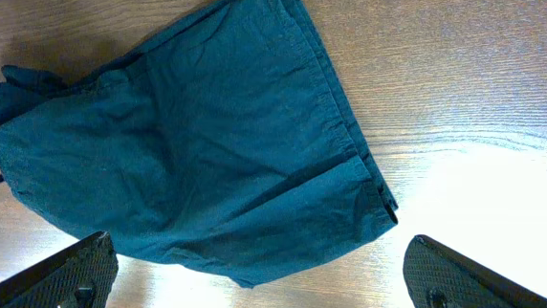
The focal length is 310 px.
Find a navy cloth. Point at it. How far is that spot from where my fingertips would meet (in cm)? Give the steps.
Where the fingertips would meet: at (259, 249), depth ≈ 9.5 cm
Navy cloth: at (196, 154), depth ≈ 37.1 cm
Forward = object depth - fingertip depth = 37.1 - 9.5 = 27.6 cm
Right of the fingertips ≈ -7.6 cm
Down from the fingertips ≈ -1.3 cm
Straight-line distance = √(forward² + right² + down²) = √(27.6² + (-7.6)² + (-1.3)²) = 28.7 cm
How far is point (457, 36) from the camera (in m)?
0.271
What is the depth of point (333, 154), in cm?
32.8
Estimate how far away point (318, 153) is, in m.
0.332
